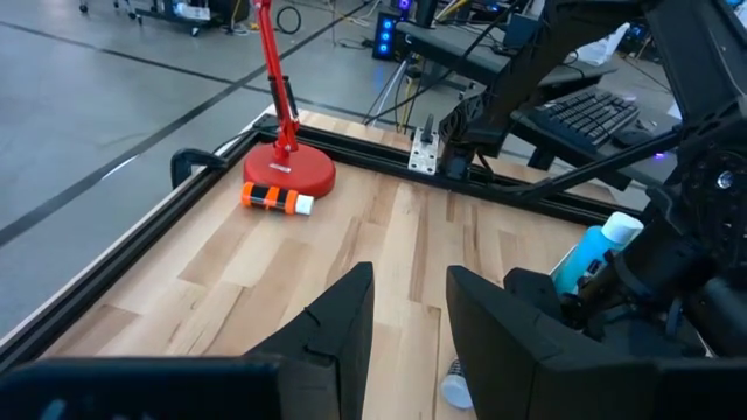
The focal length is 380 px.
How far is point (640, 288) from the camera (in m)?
0.31
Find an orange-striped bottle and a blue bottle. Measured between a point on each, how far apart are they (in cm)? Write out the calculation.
Orange-striped bottle: at (276, 198), depth ≈ 53.2 cm
Blue bottle: at (608, 237), depth ≈ 39.8 cm
Offset across the image ≈ 39.0 cm
Depth offset = 53.2 − 39.8 = 13.4 cm
Straight-line distance = √(offset across the image² + depth offset²) = √(39.0² + 13.4²) = 41.2 cm
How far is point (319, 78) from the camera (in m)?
3.34
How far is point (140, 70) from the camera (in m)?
2.75
